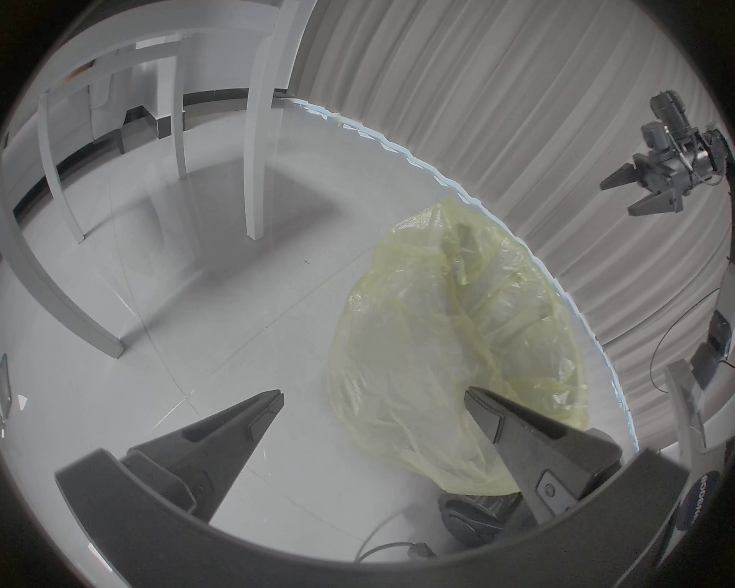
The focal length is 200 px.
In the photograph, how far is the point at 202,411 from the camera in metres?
0.194

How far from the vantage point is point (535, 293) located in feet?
0.669

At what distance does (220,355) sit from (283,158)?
688mm

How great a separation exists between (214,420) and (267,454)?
0.232 meters

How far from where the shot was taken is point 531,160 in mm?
769

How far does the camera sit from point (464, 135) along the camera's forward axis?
0.910 meters

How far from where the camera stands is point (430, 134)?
1001mm

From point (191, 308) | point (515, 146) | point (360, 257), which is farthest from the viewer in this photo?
point (515, 146)

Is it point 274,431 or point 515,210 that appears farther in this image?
point 515,210

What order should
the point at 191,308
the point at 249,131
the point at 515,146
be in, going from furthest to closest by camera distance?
the point at 515,146
the point at 191,308
the point at 249,131

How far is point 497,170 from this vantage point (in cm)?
91.7

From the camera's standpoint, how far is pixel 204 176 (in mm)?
414

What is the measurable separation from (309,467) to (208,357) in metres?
0.209

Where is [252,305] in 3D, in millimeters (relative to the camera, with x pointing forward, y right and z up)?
(303, -191, -16)

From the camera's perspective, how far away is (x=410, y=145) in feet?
3.702

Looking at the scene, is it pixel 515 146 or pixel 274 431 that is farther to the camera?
pixel 515 146

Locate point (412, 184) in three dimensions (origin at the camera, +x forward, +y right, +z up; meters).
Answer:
(0.863, 0.218, 0.532)

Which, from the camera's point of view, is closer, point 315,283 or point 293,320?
point 293,320

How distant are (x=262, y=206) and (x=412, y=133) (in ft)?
4.206

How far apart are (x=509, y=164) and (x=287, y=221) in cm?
124.2

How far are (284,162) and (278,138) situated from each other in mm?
284

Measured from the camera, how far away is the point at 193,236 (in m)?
0.318

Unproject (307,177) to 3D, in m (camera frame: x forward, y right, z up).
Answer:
(0.571, -0.193, 0.384)
